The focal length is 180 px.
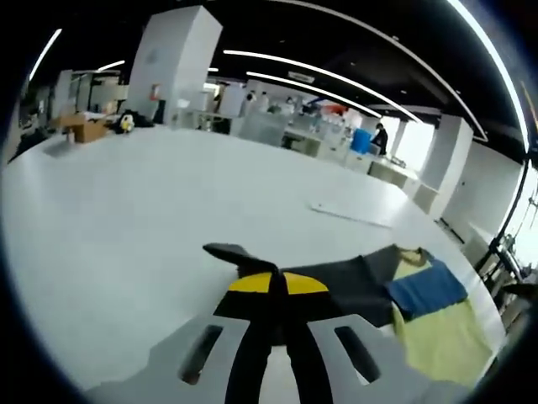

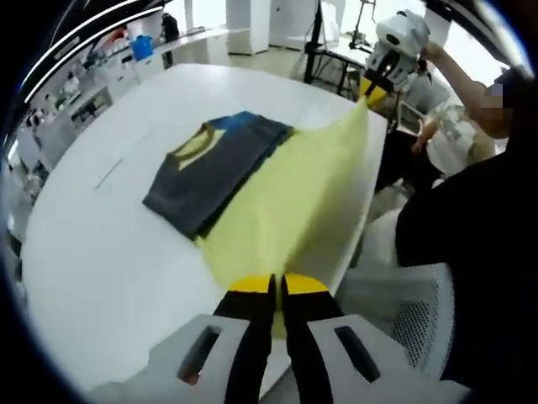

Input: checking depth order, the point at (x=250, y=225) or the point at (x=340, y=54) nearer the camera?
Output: point at (x=250, y=225)
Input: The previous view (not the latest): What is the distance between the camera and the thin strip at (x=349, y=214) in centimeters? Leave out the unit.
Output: 44.5
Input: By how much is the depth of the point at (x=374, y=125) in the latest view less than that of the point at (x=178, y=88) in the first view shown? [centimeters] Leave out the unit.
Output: 143.2
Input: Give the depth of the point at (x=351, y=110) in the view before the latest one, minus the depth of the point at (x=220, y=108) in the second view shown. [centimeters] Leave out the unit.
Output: 515.1
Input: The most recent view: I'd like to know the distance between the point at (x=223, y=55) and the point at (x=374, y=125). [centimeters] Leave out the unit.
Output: 312.8
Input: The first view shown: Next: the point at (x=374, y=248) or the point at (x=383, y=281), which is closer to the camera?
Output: point at (x=383, y=281)
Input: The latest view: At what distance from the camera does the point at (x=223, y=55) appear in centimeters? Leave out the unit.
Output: 226.0
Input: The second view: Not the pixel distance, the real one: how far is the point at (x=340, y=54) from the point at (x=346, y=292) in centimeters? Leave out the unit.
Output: 75.5
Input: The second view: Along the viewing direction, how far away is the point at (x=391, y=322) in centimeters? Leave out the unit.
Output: 14.1
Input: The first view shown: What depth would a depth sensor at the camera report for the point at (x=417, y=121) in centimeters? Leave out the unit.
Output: 409.2
